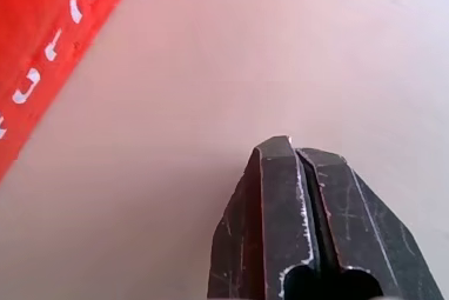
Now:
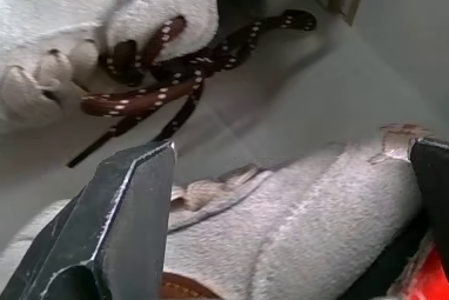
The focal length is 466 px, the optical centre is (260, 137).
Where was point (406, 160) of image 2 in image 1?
moved
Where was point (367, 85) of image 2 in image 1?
out of view
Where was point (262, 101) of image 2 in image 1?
out of view
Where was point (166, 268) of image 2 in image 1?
out of view
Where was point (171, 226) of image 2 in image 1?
out of view
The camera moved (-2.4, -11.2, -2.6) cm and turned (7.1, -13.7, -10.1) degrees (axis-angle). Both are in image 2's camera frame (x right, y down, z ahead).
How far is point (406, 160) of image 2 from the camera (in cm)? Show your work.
Same point in image 1: it moved, so can't triangulate
Depth: about 10.2 cm
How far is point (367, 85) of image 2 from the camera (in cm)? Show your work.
Same point in image 1: out of view, so can't triangulate
Depth: about 16.6 cm
